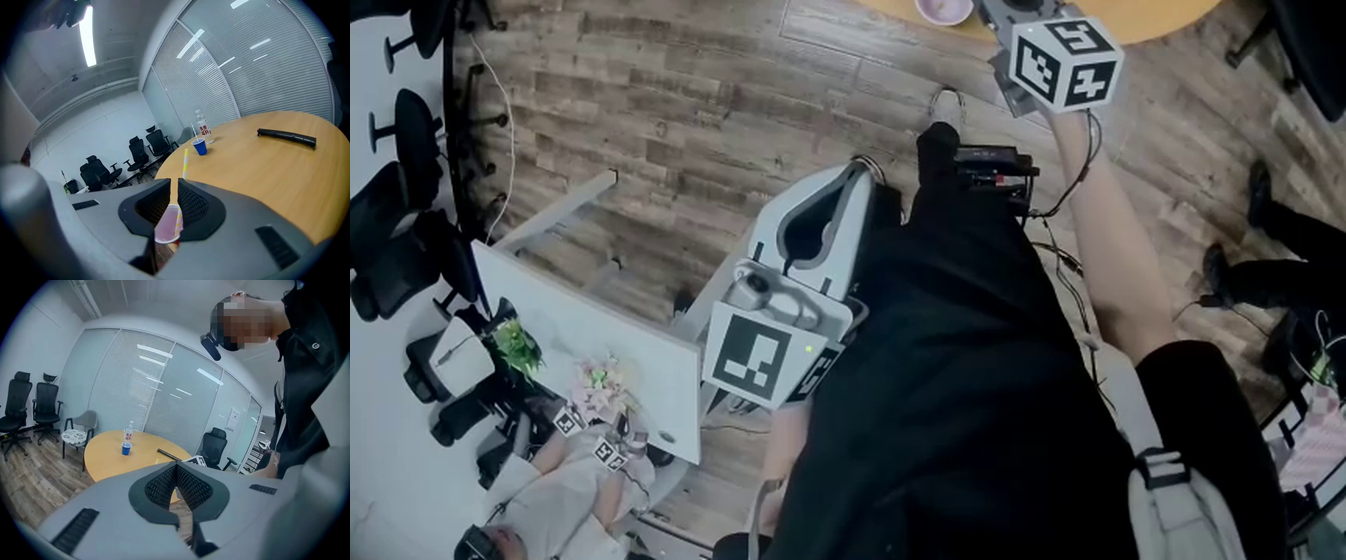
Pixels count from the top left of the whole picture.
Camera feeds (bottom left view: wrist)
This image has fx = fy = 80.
Can you tell how far the surface at (x=159, y=403) is from the camera? I need it in m. No need to be exact. -> Around 1.3 m.
am i right that the surface at (x=219, y=388) is further from camera than the blue cup near (x=126, y=449) -> Yes.
Range to the surface at (x=104, y=371)? I need it in m. No need to be exact. -> Around 1.0 m.
The surface at (x=141, y=382) or the surface at (x=214, y=459): which one is farther away from the camera? -> The surface at (x=214, y=459).
